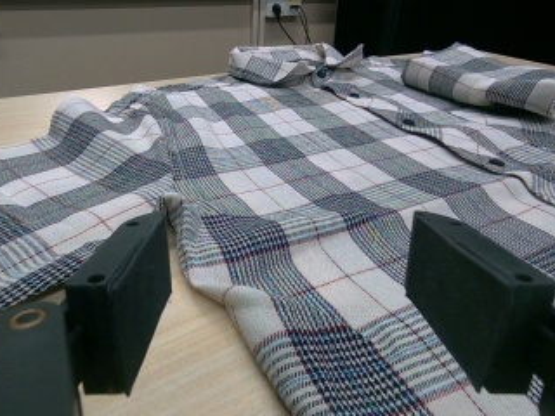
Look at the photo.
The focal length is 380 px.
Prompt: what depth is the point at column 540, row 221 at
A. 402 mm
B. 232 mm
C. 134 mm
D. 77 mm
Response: B. 232 mm

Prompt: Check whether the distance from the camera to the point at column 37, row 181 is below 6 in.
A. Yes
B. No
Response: B. No

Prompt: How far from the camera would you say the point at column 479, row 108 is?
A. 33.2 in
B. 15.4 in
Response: B. 15.4 in

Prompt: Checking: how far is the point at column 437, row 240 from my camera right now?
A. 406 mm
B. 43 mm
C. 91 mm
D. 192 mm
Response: C. 91 mm

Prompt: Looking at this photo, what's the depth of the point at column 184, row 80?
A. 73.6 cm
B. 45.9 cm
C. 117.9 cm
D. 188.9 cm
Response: B. 45.9 cm

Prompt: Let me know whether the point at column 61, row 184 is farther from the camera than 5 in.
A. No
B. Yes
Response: B. Yes

